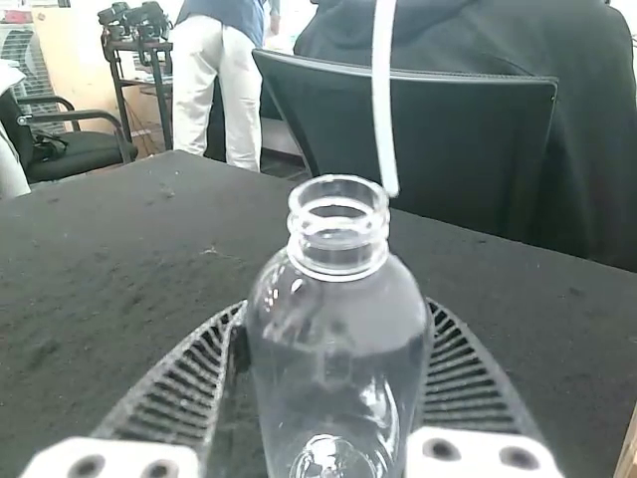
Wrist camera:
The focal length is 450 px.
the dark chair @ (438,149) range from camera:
73 cm
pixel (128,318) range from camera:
38 cm
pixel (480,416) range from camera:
9 cm
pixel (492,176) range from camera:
73 cm
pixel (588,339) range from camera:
34 cm
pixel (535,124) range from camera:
64 cm
